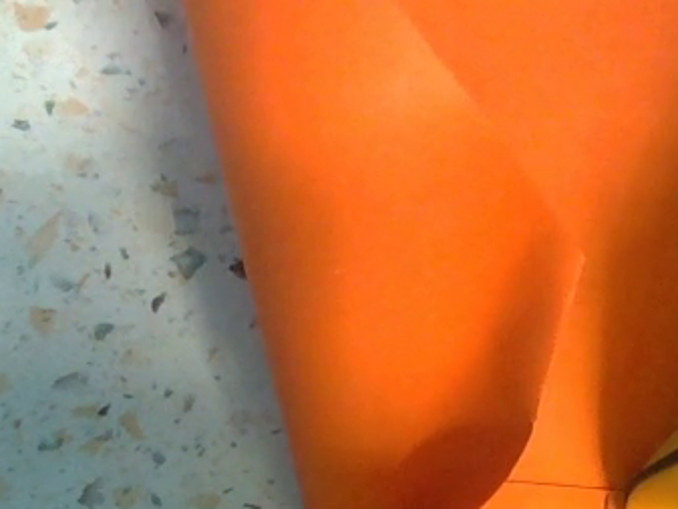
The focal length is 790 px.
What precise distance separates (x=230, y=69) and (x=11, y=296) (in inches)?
1.27

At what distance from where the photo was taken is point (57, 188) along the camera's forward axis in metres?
0.083

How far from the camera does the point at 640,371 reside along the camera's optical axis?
9.8 cm

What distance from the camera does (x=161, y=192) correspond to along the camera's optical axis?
8.5 centimetres

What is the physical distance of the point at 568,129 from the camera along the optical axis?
9.5 centimetres

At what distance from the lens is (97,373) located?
0.084m

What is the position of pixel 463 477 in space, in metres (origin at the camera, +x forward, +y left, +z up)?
(0.091, -0.015, -0.027)

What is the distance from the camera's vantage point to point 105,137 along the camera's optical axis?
0.084m

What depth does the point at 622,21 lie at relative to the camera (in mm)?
96

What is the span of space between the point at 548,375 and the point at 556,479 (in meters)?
0.014

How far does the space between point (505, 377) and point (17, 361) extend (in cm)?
5.4

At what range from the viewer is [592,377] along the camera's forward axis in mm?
97

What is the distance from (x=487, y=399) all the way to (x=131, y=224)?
0.147 ft

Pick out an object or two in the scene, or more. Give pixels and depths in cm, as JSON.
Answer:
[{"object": "folded orange paper", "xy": [501, 161], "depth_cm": 9.2}]

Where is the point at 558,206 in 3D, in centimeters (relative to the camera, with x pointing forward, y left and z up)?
(9.5, -2.7, 0.6)
